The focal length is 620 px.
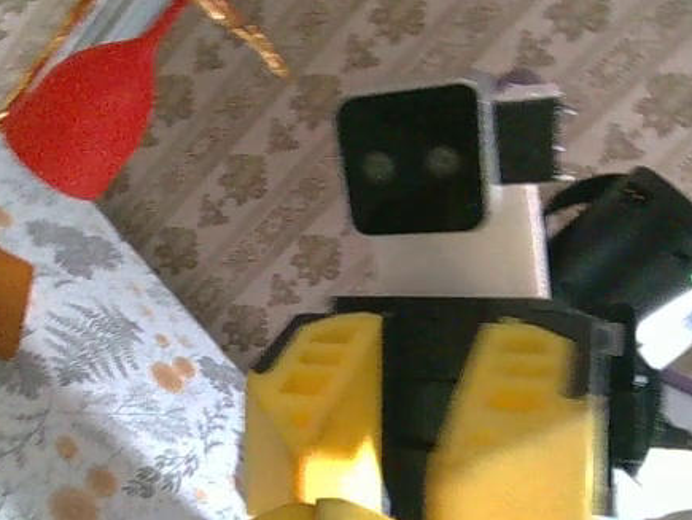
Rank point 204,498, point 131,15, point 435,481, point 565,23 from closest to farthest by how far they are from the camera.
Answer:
point 435,481
point 204,498
point 565,23
point 131,15

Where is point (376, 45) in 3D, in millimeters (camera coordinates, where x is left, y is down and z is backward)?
(-34, -248, -743)

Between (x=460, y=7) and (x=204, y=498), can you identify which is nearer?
(x=204, y=498)

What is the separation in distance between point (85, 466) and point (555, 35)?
2.096 feet

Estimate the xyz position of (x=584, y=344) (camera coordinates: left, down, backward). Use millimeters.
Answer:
(-53, 19, -140)

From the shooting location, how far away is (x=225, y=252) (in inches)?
32.02

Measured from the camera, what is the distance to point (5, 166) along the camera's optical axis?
2.274ft

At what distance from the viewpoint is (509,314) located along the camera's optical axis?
16.2 cm

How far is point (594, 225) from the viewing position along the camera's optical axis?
238 mm

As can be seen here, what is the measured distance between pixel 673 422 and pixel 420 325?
0.200m

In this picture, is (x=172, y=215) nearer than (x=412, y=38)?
No

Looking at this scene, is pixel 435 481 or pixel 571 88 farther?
pixel 571 88

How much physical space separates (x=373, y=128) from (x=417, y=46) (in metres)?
0.600

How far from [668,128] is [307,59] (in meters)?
0.408

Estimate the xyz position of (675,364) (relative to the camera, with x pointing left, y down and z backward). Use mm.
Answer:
(-370, 119, -712)

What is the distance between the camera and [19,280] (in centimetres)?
54.1

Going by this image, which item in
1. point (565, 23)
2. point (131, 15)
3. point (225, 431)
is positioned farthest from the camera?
point (131, 15)

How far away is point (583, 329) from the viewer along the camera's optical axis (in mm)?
146

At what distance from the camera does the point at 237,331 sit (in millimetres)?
821

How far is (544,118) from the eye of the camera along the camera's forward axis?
0.168 m

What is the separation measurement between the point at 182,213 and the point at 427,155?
0.692m

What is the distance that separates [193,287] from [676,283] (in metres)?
0.684

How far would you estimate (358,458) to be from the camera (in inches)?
5.71
